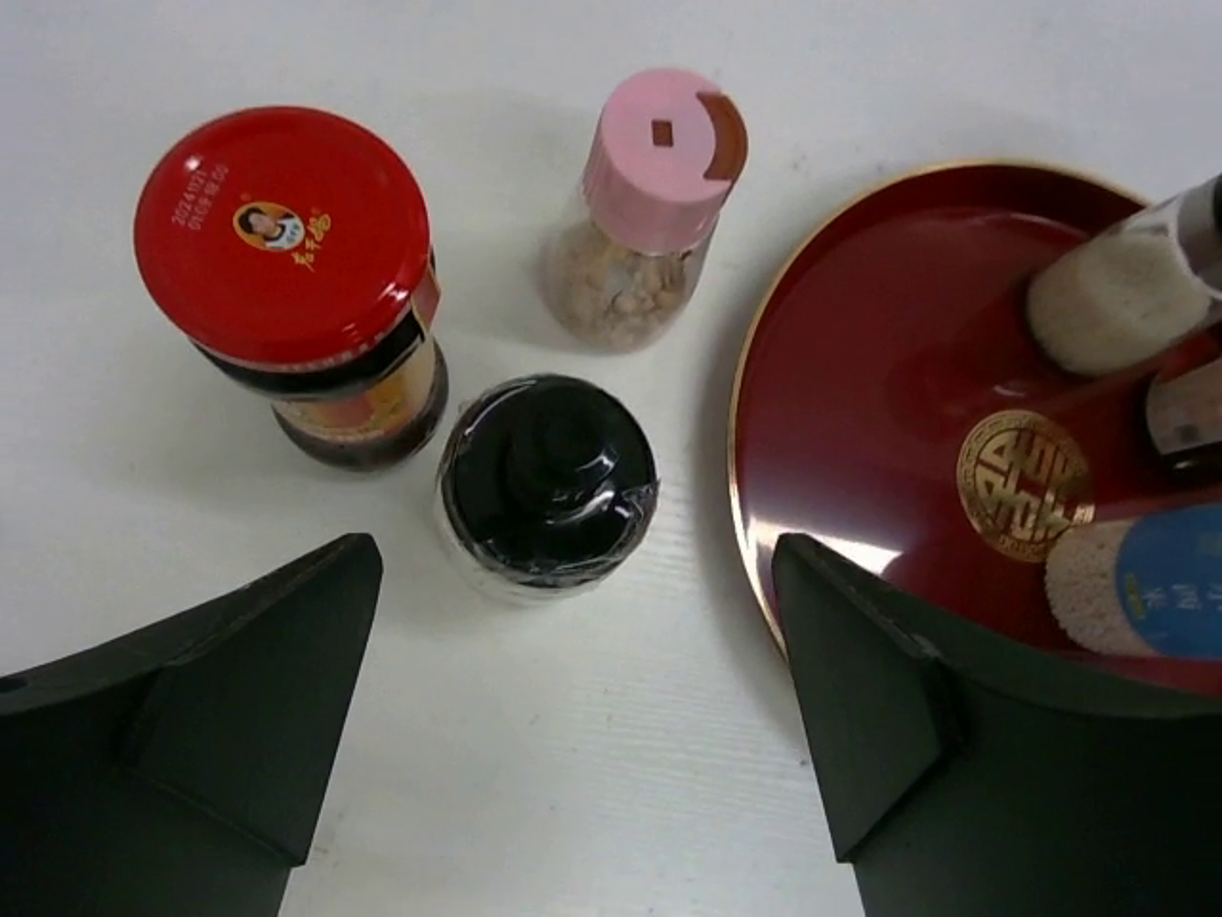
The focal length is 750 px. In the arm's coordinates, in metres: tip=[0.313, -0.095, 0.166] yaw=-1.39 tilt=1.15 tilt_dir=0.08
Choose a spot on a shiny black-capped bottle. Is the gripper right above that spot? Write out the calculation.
Shiny black-capped bottle: at (548, 480)
Going straight down, the gripper lands at: (546, 576)
Offset right in the image ≈ -0.004 m
Offset up in the image ≈ 0.018 m
Image right, in the arm's axes = (cos(yaw), sin(yaw)) = (cos(-1.39), sin(-1.39)) = (0.180, -0.984)
Image up, in the arm's axes = (-sin(yaw), cos(yaw)) = (0.984, 0.180)
Move = offset right × image right + offset up × image up = -0.004 × (0.180, -0.984) + 0.018 × (0.984, 0.180) = (0.017, 0.007) m
New position = tip + move = (0.313, -0.095) + (0.017, 0.007) = (0.330, -0.088) m
Length of the move = √(0.017² + 0.007²) = 0.018 m
Lined up (within 0.02 m)? 0.018 < 0.02, so yes
